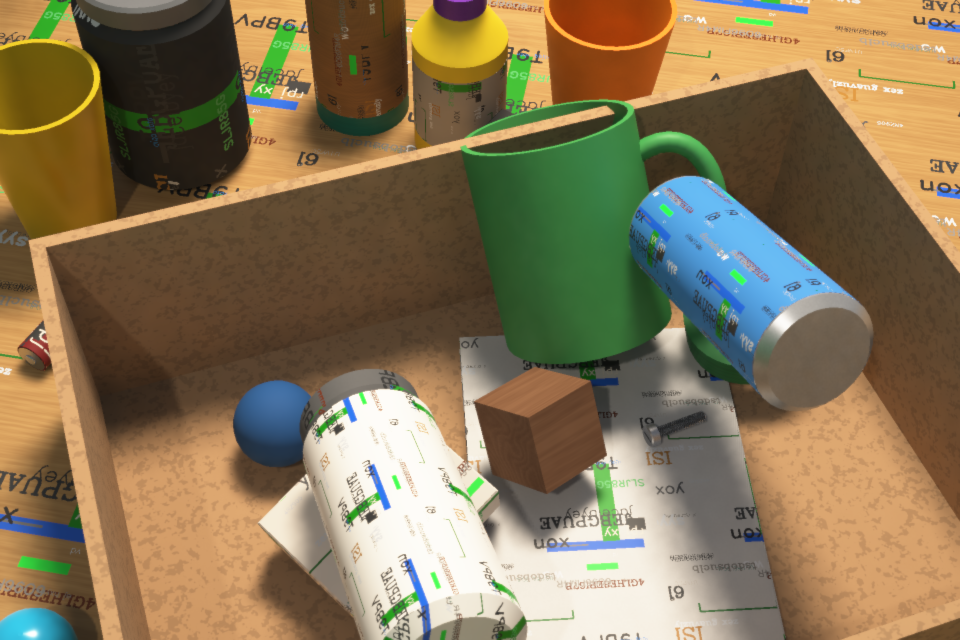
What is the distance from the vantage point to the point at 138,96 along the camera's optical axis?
72.8cm

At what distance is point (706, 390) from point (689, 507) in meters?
0.071

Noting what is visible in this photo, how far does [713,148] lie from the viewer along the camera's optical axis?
2.334 ft

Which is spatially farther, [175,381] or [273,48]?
[273,48]

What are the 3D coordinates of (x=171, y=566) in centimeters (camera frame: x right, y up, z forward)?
(-14.7, -11.7, 63.5)

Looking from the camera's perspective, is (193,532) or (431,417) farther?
(193,532)

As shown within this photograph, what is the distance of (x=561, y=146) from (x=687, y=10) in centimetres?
34.1

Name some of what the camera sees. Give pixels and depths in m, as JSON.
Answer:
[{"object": "bolt", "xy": [670, 428], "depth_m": 0.665}, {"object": "cup", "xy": [61, 153], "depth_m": 0.696}]

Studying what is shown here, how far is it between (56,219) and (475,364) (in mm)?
247

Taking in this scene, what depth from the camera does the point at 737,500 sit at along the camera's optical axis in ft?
2.129

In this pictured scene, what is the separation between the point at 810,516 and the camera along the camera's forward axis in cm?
65.7

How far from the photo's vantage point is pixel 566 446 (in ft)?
2.038

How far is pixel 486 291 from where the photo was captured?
73.9 centimetres

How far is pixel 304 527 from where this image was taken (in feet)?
1.988

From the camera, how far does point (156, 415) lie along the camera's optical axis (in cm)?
68.9

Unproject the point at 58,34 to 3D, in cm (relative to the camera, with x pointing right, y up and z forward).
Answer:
(-27.8, 18.8, 88.0)

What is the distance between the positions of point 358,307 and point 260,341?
55 millimetres
